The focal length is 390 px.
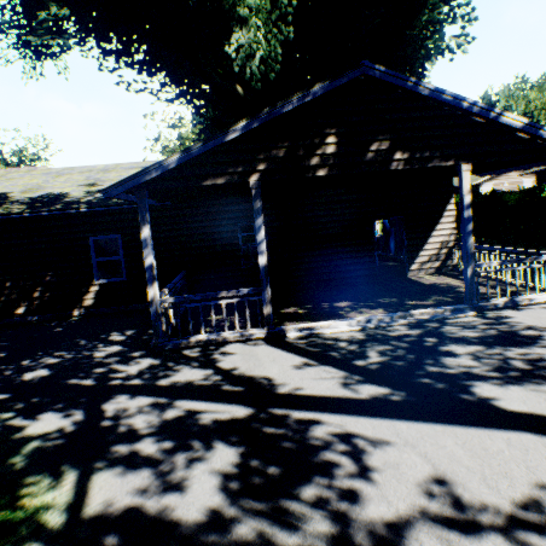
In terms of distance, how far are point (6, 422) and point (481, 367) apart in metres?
7.59

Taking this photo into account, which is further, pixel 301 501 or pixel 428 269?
pixel 428 269

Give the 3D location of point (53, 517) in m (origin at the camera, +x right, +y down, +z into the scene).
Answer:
(-2.18, 2.43, 4.09)

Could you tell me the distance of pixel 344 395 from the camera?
234 inches

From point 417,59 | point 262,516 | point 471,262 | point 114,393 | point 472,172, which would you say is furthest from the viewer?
point 417,59

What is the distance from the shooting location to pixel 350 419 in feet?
17.3

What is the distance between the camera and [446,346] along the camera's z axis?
7.47m

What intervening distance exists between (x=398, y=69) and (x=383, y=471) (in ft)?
71.7

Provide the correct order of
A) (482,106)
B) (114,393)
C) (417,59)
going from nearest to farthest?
(114,393)
(482,106)
(417,59)

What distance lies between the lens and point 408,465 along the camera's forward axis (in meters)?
4.24

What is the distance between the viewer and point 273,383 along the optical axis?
6627 mm

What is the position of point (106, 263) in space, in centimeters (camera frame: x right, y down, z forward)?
(-976, -59, 2312)

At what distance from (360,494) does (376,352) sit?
3.85 meters

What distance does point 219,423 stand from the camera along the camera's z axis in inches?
218

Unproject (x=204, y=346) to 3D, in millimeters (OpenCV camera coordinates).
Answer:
(-1539, 1642, 8979)

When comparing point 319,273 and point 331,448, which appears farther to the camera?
point 319,273

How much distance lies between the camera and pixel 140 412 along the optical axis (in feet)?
20.0

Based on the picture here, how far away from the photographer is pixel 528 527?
3322mm

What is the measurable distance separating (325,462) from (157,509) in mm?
1800

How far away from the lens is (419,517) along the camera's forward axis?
3553 millimetres

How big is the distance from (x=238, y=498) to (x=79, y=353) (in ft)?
22.4

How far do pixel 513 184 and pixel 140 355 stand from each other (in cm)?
4871

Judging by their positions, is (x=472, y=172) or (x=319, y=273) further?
(x=319, y=273)
